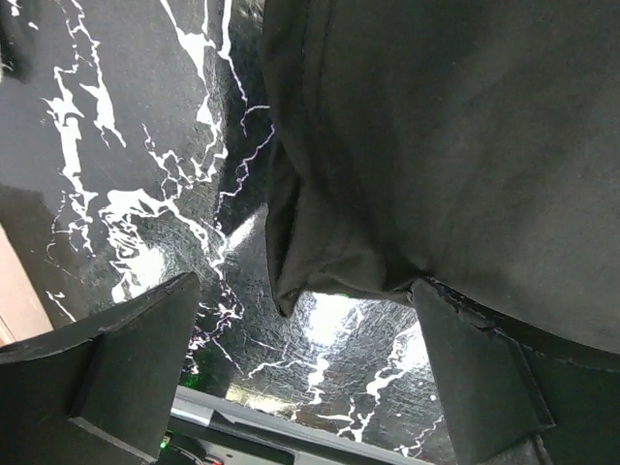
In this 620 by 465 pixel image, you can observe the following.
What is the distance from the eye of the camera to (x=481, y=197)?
122 mm

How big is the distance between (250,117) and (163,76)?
0.096 ft

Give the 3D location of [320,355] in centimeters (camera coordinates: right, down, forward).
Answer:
(0.5, 6.2, 19.8)

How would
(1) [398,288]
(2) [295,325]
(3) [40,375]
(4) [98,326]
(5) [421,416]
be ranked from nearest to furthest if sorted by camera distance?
(3) [40,375]
(4) [98,326]
(1) [398,288]
(2) [295,325]
(5) [421,416]

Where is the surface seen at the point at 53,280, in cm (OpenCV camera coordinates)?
(-13.7, 2.4, 19.8)

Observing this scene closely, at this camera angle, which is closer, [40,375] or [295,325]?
[40,375]

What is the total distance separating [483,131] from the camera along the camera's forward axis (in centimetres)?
10.9

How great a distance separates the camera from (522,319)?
154mm

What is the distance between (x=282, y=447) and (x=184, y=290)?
214 mm

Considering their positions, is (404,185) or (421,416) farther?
(421,416)

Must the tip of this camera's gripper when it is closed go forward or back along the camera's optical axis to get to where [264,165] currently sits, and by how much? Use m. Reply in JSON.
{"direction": "back", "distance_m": 0.020}

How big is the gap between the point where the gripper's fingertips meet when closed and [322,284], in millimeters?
10

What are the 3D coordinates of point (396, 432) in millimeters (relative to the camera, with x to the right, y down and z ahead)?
(54, 125, 239)

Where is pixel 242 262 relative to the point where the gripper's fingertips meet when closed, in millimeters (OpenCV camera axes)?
(-28, -8, 14)

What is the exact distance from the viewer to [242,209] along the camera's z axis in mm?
144

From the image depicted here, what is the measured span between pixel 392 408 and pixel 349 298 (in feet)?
0.32

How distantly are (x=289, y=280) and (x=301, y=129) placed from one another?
6.0cm

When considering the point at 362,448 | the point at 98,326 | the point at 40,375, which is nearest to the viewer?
the point at 40,375

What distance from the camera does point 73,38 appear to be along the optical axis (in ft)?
0.37

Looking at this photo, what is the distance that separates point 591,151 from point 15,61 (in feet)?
0.59

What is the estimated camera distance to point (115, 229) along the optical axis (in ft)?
0.54

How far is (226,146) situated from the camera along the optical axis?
128mm

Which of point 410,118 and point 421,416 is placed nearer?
point 410,118

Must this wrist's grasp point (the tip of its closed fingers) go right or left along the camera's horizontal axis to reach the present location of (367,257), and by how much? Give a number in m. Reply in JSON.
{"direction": "right", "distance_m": 0.023}

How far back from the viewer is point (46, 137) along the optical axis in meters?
0.14

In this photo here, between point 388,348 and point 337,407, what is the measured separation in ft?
0.24

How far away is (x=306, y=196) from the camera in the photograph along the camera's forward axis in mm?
129
